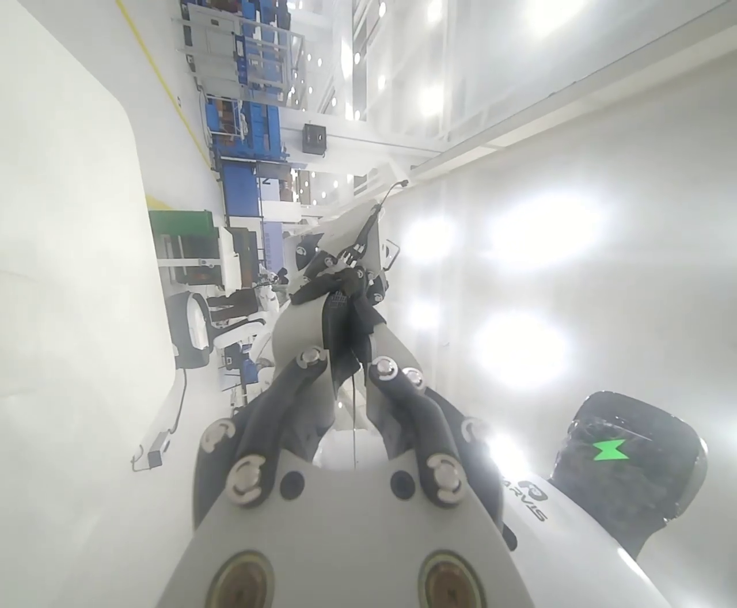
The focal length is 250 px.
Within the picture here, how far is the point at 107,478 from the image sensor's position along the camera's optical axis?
35.3 cm

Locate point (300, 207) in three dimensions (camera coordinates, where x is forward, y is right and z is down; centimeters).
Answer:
(662.3, -138.9, -244.2)

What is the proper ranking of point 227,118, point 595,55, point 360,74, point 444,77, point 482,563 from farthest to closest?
point 360,74 → point 227,118 → point 444,77 → point 595,55 → point 482,563

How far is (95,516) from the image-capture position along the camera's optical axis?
12.71 inches

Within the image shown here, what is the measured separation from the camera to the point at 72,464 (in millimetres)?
295

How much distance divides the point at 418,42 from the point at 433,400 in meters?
6.166

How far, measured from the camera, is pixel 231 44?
13.394ft

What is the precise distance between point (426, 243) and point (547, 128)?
247.6cm

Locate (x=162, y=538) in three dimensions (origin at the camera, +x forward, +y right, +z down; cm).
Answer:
(198.7, -149.1, 182.8)

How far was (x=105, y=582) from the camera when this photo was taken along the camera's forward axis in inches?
52.46

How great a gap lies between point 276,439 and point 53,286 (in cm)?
39.6

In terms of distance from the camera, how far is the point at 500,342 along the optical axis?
407.1cm

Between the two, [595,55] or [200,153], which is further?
[200,153]

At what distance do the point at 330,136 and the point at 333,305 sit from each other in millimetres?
6251

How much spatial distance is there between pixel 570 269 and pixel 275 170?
5.878m

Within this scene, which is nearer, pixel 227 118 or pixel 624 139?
pixel 624 139

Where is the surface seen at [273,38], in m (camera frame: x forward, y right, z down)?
(4.297, -1.362, -4.415)

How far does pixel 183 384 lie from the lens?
2.757 m

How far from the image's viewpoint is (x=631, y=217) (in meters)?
2.677

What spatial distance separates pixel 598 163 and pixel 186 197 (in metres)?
4.983

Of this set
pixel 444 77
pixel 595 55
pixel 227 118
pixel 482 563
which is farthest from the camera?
pixel 227 118

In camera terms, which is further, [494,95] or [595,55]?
[494,95]

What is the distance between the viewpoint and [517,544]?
311 mm
